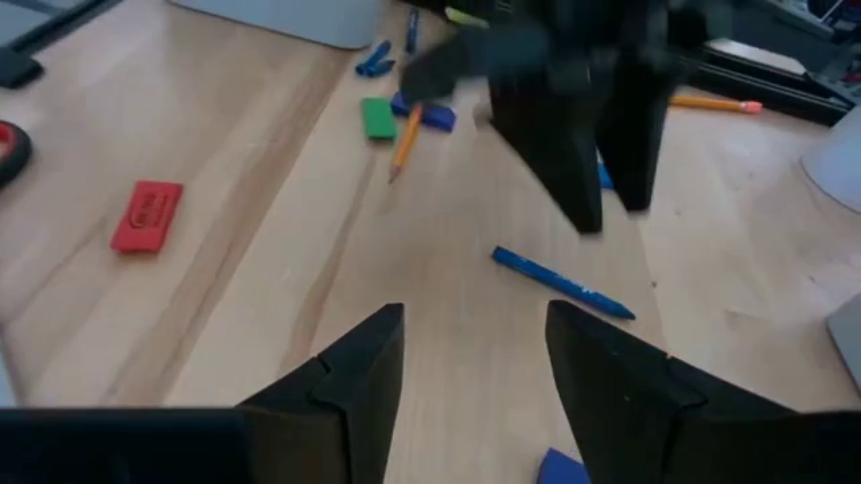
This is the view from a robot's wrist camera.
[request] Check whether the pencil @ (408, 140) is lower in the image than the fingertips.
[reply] no
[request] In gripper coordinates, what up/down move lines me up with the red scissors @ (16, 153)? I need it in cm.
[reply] up 2.1cm
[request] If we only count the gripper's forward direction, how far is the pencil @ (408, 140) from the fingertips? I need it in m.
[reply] ~0.207m
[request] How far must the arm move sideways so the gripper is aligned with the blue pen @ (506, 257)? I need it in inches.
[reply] right 1.3in
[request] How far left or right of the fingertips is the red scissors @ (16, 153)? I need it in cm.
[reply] left 22.6cm
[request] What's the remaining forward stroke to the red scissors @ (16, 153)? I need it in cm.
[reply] ~12.8cm
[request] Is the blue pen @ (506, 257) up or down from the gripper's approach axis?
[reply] down
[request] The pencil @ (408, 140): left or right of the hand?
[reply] left
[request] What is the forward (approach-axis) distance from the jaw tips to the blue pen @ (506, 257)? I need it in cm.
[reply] ~13.8cm
